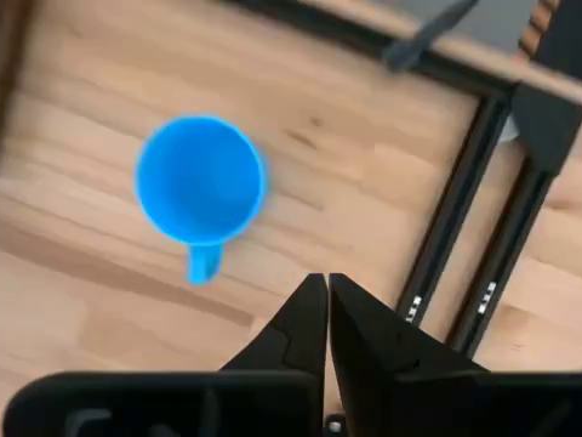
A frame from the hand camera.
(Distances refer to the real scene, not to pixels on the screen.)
Pixel (249, 279) to pixel (243, 117), how far?
Answer: They're about 148 millimetres apart.
What's the range from the camera to pixel (243, 117)?
Answer: Estimated at 352 millimetres.
How far is pixel (183, 282) from me, looking through this camera?
Answer: It's roughly 370 millimetres from the lens.
What's the distance to pixel (343, 41) from the camera position?
Answer: Pixel (343, 41) sits about 341 millimetres away.
